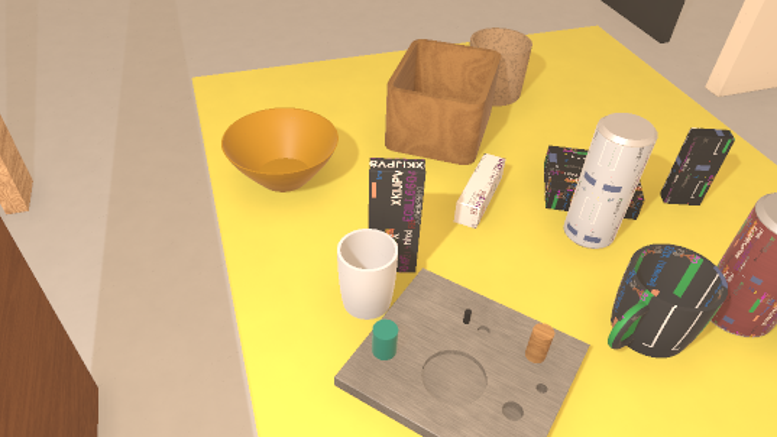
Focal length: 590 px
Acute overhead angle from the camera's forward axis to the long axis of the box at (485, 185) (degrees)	22°
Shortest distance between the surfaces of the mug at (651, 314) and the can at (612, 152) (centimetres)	6.3 cm
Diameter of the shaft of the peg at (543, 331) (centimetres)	1.8 cm
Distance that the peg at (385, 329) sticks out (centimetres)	2.9 cm
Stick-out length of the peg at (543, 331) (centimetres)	3.3 cm
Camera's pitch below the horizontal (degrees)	42°
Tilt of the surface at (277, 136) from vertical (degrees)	36°
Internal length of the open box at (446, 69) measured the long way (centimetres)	12.5 cm
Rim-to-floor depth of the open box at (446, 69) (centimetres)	7.6 cm
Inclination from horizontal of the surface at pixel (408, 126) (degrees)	90°
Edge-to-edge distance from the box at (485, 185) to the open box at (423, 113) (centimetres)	2.0 cm
